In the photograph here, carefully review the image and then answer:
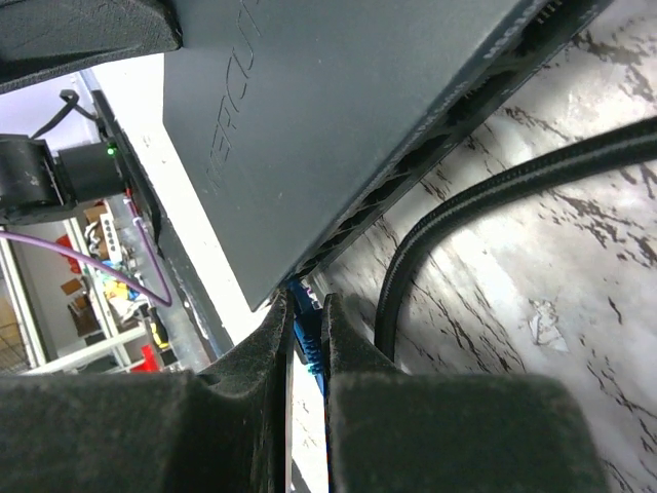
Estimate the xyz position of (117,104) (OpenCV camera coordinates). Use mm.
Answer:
(-222, -150, 413)

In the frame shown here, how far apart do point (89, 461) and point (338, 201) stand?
6.7 cm

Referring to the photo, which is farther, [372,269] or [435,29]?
[372,269]

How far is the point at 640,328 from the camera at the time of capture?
69 mm

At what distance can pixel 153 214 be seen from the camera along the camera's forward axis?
0.424 meters

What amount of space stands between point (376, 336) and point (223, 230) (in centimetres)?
7.5

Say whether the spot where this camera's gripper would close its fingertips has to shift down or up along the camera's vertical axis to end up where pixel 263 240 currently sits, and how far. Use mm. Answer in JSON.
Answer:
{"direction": "up", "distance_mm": 22}

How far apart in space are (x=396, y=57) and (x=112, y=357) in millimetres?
2516

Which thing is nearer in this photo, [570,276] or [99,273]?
[570,276]

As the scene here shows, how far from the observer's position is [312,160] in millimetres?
91

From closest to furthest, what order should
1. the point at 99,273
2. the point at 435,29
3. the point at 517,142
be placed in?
the point at 435,29 → the point at 517,142 → the point at 99,273

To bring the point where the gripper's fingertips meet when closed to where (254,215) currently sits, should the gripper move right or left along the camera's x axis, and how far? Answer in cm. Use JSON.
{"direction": "left", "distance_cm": 1.9}

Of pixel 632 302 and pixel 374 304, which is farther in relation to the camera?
pixel 374 304

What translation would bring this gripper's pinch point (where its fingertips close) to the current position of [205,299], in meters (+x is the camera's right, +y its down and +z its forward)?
(-0.114, 0.028, 0.233)

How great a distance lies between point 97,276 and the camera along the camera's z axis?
2079mm

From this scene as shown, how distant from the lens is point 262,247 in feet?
0.439

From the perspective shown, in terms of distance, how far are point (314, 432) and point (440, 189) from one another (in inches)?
7.78

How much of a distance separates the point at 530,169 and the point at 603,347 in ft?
0.121

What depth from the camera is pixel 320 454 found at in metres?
0.248

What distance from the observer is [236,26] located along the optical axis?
0.100 metres

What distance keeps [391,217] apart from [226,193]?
6.4 cm

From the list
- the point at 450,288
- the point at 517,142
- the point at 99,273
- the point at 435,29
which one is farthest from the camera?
the point at 99,273

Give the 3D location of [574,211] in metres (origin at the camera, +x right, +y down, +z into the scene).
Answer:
(0.044, -0.007, 0.072)

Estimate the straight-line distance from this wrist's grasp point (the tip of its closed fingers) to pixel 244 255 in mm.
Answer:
32

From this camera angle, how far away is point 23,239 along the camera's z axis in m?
0.409

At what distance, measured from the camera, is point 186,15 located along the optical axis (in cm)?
12.3

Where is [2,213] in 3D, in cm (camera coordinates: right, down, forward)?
(-32.1, -3.5, 38.7)
